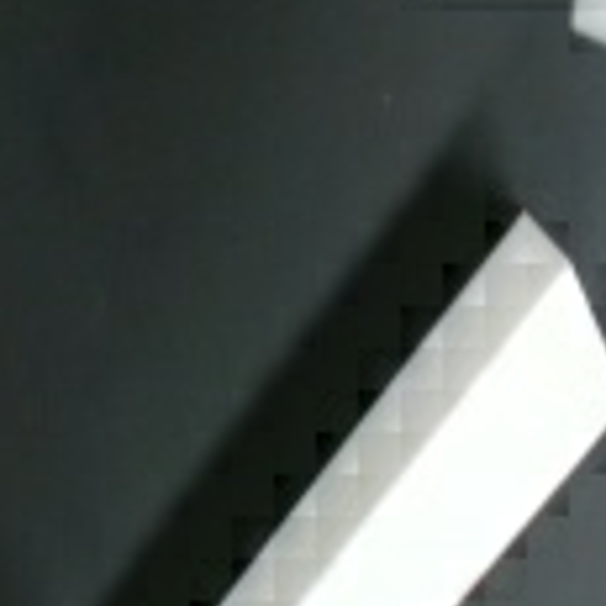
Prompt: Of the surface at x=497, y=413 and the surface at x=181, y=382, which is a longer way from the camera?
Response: The surface at x=181, y=382.

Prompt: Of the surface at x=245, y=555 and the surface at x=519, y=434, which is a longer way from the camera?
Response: The surface at x=245, y=555.

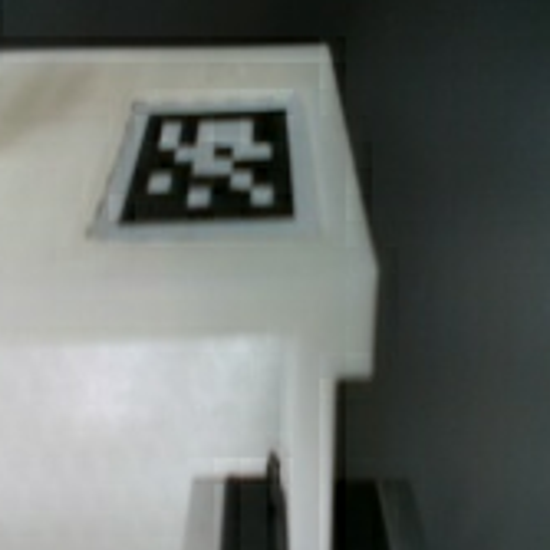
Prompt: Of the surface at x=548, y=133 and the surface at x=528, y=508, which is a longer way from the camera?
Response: The surface at x=528, y=508.

